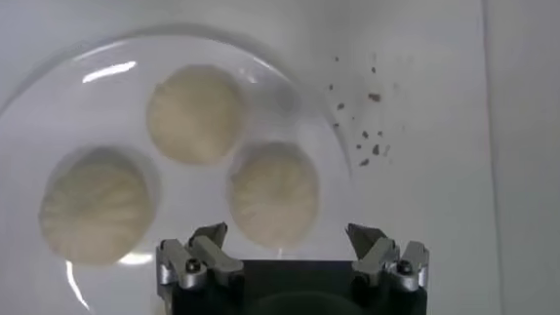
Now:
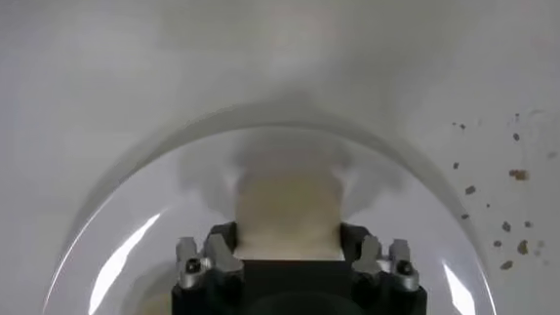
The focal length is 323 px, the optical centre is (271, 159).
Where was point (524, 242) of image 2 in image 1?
[377, 146]
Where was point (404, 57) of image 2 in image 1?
[294, 2]
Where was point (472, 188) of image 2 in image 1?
[342, 105]
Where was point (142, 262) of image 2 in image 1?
[69, 145]
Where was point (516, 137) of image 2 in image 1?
[373, 70]
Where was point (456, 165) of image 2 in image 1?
[331, 86]
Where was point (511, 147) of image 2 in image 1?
[370, 77]
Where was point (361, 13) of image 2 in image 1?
out of view
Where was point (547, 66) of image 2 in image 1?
[397, 23]
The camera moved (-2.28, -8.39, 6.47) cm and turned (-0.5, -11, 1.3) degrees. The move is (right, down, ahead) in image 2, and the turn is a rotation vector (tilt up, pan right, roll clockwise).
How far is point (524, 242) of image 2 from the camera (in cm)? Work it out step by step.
In image 1: (377, 146)
Lens distortion: small
Corrected for the turn = (377, 146) rotated by (0.5, 11, -1.3) degrees = (451, 139)
Disparity in y = 139 - 242 = -103 px
Pixels from centre = 139 - 159 = -20 px
Depth = (focal length × move down - pixels from centre × move ahead) / disparity = (323 × (-8.39) - (-20) × 6.47) / (-103) = (-2709.97 - (-129.4)) / (-103) = -2580.57 / (-103) = 25.1 cm
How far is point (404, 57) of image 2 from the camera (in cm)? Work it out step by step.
In image 1: (294, 2)
Lens distortion: small
Corrected for the turn = (294, 2) rotated by (0.5, 11, -1.3) degrees = (354, -8)
Disparity in y = -8 - 57 = -65 px
Pixels from centre = -8 - 159 = -167 px
Depth = (focal length × move down - pixels from centre × move ahead) / disparity = (323 × (-8.39) - (-167) × 6.47) / (-65) = (-2709.97 - (-1080.49)) / (-65) = -1629.48 / (-65) = 25.1 cm
